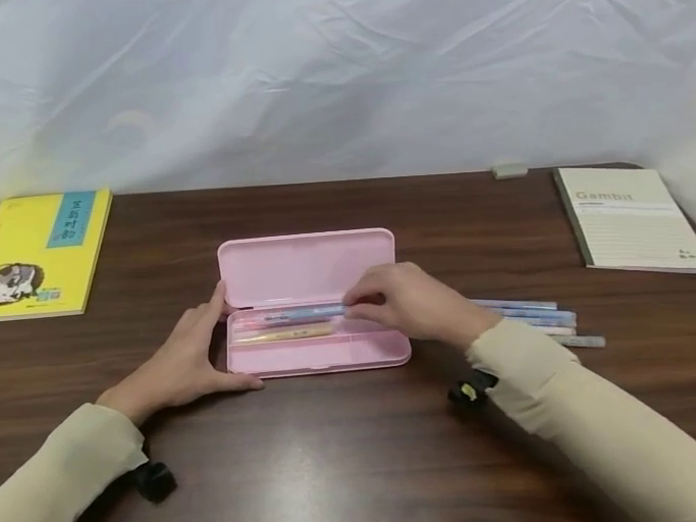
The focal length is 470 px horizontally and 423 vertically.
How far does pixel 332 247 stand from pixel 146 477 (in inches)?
12.32

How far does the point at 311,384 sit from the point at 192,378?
128 mm

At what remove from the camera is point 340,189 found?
720 millimetres

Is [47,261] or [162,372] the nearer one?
[162,372]

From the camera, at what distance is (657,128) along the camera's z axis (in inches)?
27.16

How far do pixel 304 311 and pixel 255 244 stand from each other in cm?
10.1

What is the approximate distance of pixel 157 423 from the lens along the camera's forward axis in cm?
47.0

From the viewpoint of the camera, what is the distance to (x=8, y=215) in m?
0.639

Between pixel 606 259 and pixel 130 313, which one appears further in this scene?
pixel 606 259

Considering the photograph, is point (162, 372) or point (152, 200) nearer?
point (162, 372)

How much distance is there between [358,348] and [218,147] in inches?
13.89

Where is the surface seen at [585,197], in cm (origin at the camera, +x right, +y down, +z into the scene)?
(33.2, -10.0, 71.0)

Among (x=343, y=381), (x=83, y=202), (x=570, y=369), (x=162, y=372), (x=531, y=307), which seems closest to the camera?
(x=570, y=369)

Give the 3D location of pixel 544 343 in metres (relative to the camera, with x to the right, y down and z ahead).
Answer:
(0.157, 0.074, 0.405)

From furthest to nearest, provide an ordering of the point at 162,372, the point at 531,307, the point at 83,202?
the point at 83,202
the point at 531,307
the point at 162,372

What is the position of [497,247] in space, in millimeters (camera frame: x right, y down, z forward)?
(189, -19, 633)

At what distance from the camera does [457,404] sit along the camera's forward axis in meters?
0.488

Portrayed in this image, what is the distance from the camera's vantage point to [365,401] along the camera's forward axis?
504 millimetres

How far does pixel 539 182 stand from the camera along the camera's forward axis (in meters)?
0.741

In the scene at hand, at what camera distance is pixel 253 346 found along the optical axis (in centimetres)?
52.4

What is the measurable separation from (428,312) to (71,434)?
340 millimetres

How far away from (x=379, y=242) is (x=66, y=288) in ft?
1.300

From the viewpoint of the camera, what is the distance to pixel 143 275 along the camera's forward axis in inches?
23.47
